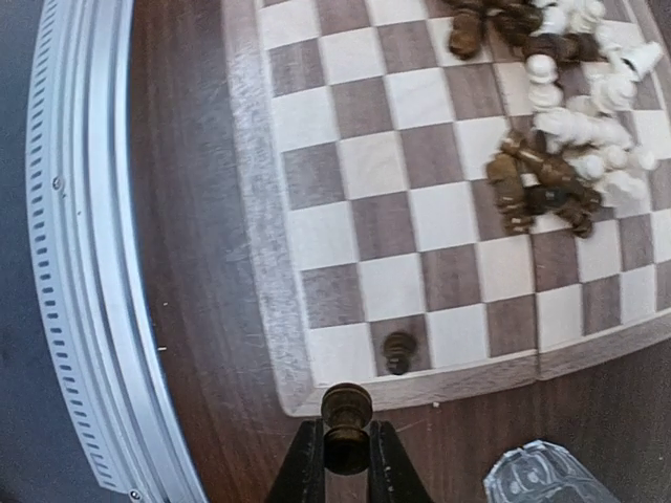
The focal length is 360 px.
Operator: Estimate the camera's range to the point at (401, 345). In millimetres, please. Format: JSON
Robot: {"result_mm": 167}
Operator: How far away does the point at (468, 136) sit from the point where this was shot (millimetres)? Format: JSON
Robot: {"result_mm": 163}
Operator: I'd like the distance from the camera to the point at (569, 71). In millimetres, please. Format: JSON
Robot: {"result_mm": 153}
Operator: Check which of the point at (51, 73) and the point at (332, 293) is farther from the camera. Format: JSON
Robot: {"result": "point at (51, 73)"}
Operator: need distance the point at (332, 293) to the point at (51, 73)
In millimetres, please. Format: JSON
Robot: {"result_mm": 309}
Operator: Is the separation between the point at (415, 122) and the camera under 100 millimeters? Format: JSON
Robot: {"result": false}
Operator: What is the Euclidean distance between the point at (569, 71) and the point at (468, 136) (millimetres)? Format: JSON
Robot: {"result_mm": 79}
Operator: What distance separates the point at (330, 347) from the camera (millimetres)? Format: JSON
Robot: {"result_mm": 178}
